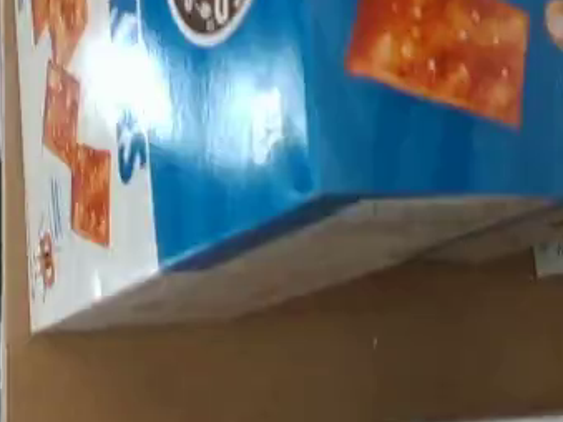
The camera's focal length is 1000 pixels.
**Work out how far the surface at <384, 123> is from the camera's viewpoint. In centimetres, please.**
approximately 16.7 centimetres

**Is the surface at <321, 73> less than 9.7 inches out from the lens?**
yes

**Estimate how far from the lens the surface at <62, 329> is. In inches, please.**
approximately 13.5 inches

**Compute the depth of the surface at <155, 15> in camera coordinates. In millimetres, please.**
approximately 235 millimetres

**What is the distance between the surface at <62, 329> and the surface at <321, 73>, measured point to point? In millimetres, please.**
approximately 203 millimetres

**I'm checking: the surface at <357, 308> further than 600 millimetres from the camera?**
no

